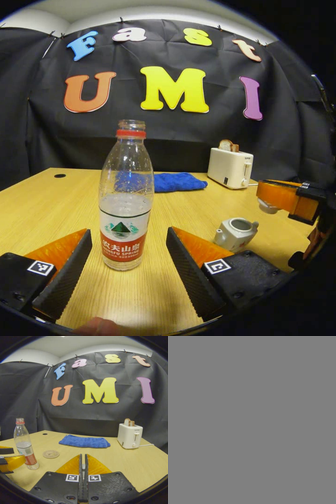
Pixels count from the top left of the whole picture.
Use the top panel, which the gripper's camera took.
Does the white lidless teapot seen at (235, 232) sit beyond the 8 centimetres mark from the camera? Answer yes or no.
yes

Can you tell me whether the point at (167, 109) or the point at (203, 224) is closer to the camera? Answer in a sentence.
It looks like the point at (203, 224) is nearer.

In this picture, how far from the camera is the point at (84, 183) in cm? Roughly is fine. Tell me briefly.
Close to 46 centimetres.

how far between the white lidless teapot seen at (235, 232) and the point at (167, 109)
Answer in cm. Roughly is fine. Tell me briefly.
60 centimetres or so.

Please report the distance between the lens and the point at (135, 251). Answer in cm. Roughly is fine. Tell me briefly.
Somewhere near 14 centimetres.

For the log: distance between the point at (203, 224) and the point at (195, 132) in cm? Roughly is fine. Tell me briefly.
About 50 centimetres.

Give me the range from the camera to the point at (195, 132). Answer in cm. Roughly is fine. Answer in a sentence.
I'd say 68 centimetres.

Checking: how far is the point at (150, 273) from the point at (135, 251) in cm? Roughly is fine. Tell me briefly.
Roughly 5 centimetres in a straight line.

